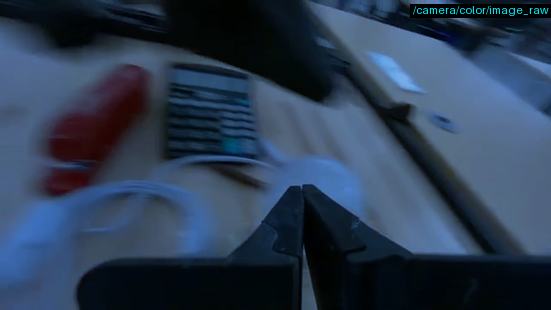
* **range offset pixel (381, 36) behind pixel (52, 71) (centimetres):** 62.6
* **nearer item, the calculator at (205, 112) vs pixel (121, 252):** pixel (121, 252)
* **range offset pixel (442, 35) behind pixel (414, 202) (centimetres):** 250.8
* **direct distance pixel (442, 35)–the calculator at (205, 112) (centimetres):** 336.6
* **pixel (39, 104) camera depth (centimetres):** 31.4
